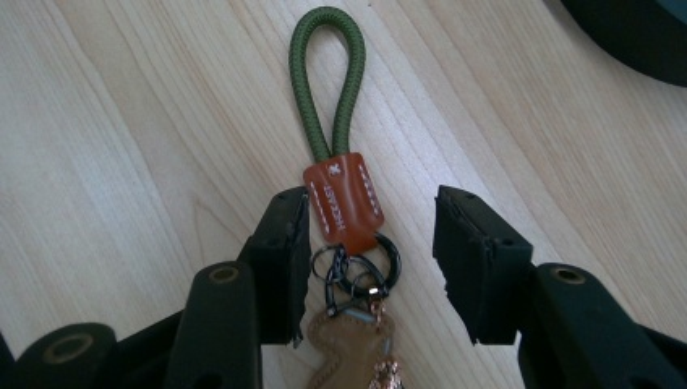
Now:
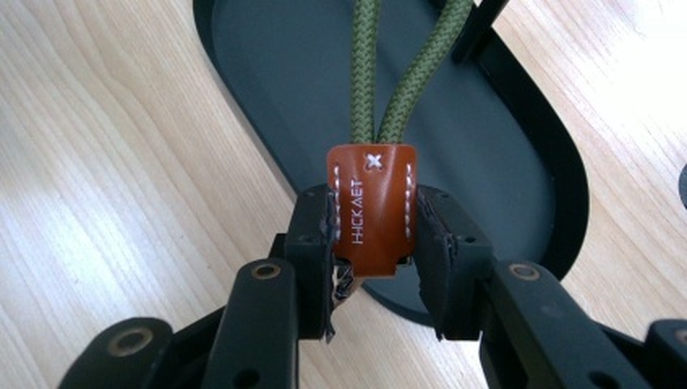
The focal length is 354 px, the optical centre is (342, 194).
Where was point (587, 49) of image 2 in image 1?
out of view
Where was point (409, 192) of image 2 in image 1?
on the gripper
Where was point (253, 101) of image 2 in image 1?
out of view
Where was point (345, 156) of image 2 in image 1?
moved
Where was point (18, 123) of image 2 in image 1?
out of view
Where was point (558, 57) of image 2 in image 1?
out of view
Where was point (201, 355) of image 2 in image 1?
on the gripper
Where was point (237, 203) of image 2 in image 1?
out of view
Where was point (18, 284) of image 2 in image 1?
[101, 16]
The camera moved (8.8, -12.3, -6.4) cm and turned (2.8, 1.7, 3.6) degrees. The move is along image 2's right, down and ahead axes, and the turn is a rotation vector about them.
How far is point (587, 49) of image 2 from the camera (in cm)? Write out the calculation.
In image 1: out of view, so can't triangulate
Depth by eye ≈ 24.2 cm
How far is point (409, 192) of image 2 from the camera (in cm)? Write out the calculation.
In image 1: it moves with the camera, so can't triangulate
Depth by eye ≈ 9.6 cm
